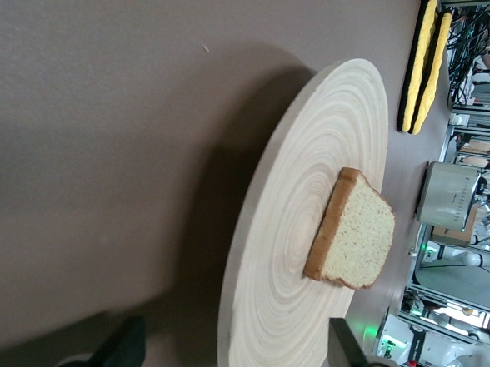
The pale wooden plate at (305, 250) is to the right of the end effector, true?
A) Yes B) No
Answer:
A) Yes
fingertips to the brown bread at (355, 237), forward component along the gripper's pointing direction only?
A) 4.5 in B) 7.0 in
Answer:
B) 7.0 in
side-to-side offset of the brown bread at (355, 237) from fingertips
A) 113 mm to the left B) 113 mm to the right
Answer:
B) 113 mm to the right
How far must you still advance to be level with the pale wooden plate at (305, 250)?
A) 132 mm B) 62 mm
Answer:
A) 132 mm
